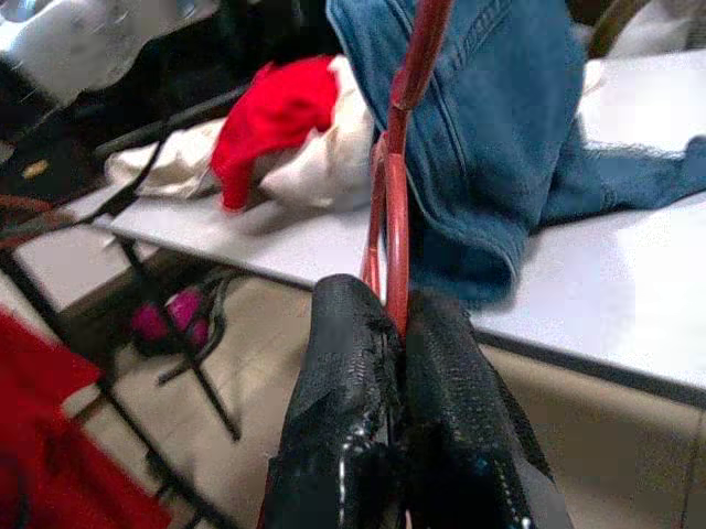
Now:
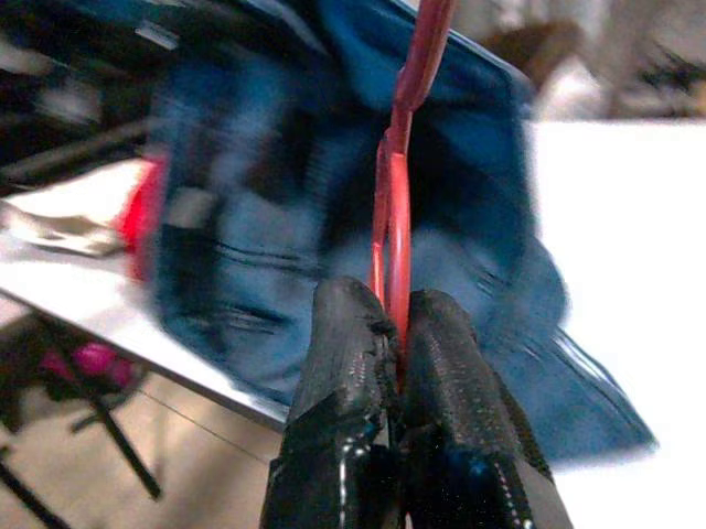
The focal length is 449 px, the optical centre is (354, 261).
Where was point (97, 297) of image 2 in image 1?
[194, 228]
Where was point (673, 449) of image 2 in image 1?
out of view
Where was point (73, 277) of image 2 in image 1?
[171, 215]
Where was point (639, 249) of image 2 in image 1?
out of view
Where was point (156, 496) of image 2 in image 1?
[236, 438]
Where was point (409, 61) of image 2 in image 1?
on the gripper
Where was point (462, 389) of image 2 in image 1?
on the gripper
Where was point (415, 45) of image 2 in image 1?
on the gripper
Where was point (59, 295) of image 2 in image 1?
[162, 229]
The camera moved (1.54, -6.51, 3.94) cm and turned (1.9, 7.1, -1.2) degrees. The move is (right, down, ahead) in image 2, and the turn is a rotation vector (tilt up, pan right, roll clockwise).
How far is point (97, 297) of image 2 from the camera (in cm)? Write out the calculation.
Match in image 1: (194, 228)
Lens distortion: small
Without the rotation = (194, 228) rotated by (-1.9, -7.1, 1.2) degrees = (129, 237)
Disparity in y = 237 - 297 = -60 px
Pixels from centre = 237 - 261 = -24 px
Depth = (focal length × move down - pixels from centre × move ahead) / disparity = (449 × (-6.51) - (-24) × 3.94) / (-60) = (-2922.99 - (-94.56)) / (-60) = -2828.43 / (-60) = 47.1 cm
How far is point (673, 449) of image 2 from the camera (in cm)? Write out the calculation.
Match in image 1: out of view, so can't triangulate
Depth ≈ 24.7 cm
